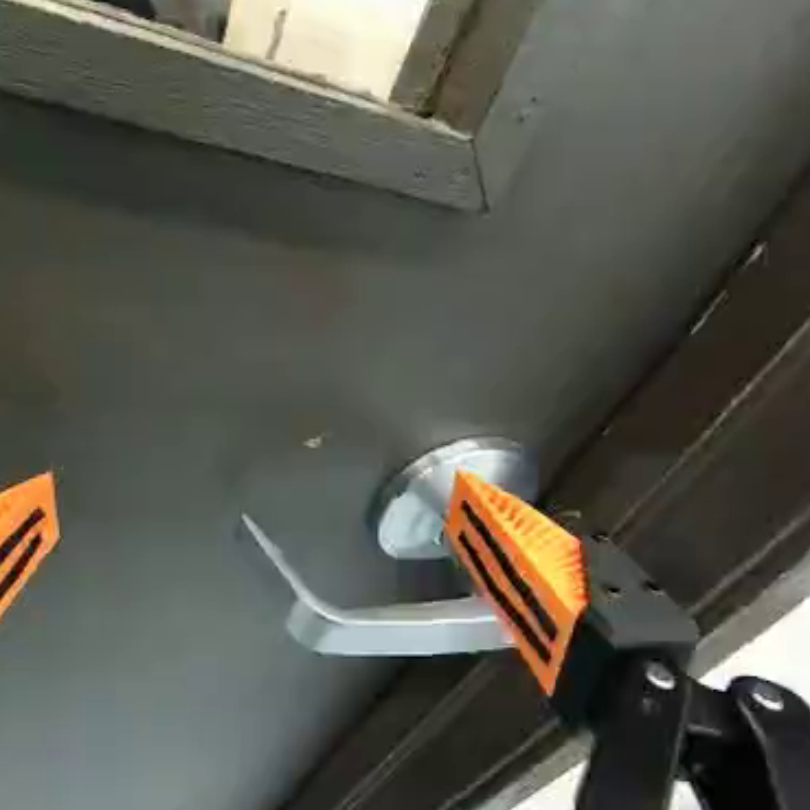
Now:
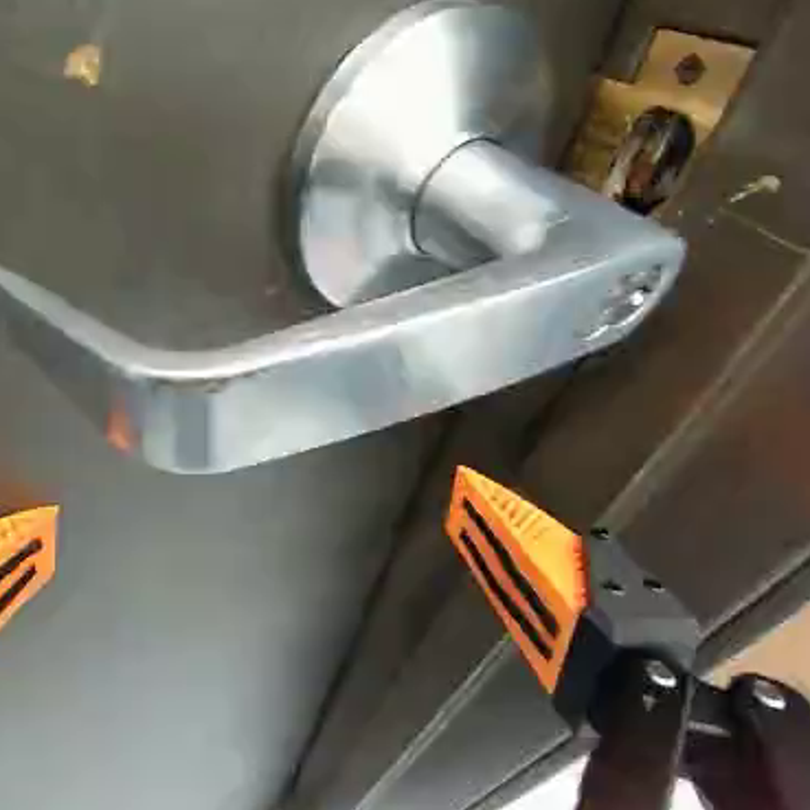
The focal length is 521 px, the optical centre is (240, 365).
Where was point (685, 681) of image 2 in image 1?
on the gripper
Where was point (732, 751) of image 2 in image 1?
on the gripper
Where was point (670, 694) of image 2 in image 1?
on the gripper
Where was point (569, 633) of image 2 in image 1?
on the gripper
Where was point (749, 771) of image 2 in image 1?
on the gripper
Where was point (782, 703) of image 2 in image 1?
on the gripper
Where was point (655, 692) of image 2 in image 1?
on the gripper
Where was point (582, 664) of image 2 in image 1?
on the gripper
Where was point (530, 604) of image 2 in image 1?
on the gripper
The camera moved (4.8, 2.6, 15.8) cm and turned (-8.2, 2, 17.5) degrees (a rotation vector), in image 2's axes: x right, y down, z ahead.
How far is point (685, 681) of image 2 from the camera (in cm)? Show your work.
In image 1: it moves with the camera, so can't triangulate
Depth by eye ≈ 10.3 cm
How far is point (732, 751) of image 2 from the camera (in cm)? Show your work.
In image 1: it moves with the camera, so can't triangulate
Depth by eye ≈ 9.6 cm
